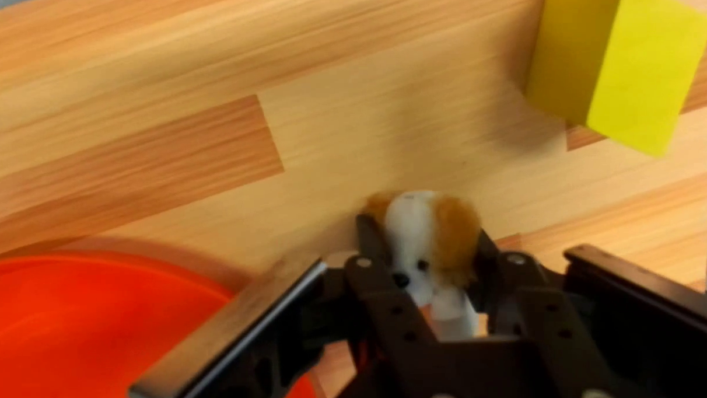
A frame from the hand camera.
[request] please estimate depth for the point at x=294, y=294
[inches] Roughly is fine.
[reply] 4 inches
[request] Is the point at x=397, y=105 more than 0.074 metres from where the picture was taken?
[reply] Yes
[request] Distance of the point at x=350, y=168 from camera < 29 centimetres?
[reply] Yes
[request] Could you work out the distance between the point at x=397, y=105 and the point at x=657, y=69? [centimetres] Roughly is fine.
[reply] 8 centimetres
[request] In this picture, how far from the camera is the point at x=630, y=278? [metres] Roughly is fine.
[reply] 0.11 metres
